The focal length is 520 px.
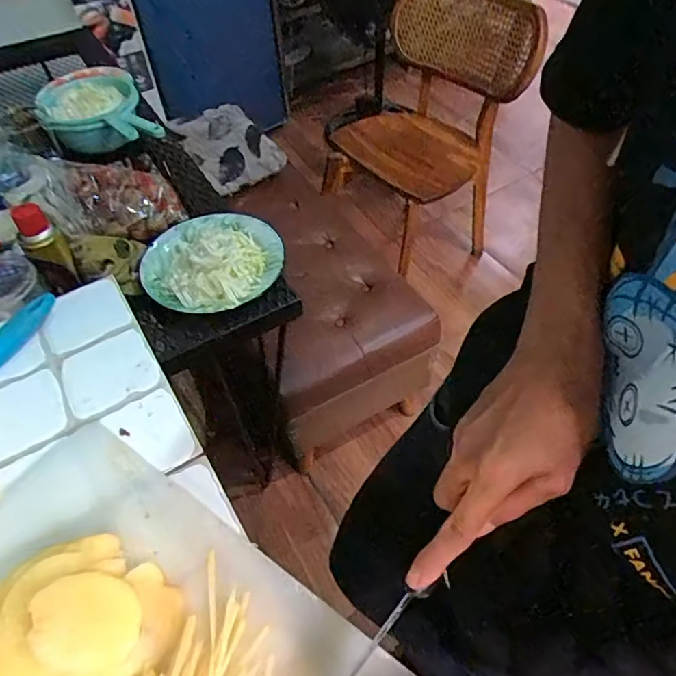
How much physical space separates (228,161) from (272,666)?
4.153ft

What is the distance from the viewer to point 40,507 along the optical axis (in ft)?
1.27

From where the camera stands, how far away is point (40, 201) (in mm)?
753

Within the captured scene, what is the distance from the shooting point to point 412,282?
1789mm

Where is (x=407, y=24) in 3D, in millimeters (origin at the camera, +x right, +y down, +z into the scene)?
(208, -938, 1543)

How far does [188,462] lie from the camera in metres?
0.41

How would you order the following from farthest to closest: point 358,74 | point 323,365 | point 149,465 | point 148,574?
point 358,74, point 323,365, point 149,465, point 148,574

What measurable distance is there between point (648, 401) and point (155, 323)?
1.977ft

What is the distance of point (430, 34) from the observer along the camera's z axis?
4.930ft

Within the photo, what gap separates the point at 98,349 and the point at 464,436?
1.159 ft

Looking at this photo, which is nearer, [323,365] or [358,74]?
[323,365]

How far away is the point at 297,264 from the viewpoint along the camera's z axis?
3.948 ft

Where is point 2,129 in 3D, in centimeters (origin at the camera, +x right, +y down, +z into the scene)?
(-50.1, -31.1, 77.0)

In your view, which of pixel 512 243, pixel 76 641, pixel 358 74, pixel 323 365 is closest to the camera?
pixel 76 641

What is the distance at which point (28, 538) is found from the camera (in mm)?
370

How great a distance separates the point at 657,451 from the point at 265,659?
261mm

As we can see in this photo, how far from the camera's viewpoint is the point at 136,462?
0.41 m

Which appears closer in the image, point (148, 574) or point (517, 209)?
point (148, 574)

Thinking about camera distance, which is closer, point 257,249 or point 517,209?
point 257,249

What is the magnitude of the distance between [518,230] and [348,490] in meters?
1.28

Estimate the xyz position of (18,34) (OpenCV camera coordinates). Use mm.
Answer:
(-639, -608, 1033)

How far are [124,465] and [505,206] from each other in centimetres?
198.9

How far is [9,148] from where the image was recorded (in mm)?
790
